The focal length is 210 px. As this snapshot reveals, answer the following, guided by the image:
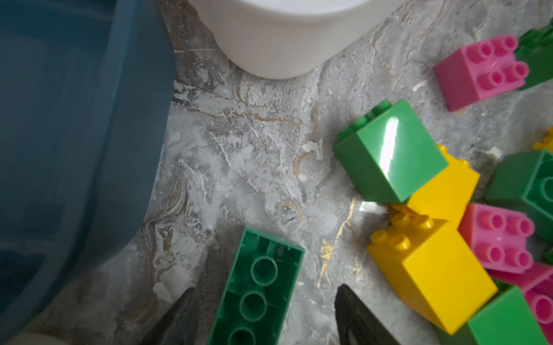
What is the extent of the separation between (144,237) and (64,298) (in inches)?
1.99

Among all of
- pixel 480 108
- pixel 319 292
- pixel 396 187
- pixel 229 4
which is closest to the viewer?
pixel 229 4

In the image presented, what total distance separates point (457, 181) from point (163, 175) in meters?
0.168

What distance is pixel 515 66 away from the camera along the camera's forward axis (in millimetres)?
129

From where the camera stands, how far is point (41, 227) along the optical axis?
0.106m

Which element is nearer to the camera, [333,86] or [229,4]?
[229,4]

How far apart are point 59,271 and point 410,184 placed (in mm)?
134

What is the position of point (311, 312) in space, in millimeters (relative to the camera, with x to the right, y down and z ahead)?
(20, 77, 123)

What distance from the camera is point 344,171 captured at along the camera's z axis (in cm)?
13.4

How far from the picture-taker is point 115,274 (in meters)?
0.111

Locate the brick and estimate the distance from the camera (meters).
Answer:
(251, 296), 0.105 meters

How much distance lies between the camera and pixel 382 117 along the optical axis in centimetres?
10.6

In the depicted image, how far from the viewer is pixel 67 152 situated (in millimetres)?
112

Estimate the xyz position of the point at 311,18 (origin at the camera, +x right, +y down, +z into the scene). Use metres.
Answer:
(0.011, -0.047, 0.070)

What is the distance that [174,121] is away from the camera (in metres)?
0.124

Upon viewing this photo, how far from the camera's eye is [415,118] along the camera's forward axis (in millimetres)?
108

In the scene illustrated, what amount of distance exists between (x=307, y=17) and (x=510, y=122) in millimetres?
170

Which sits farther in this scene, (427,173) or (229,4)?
(427,173)
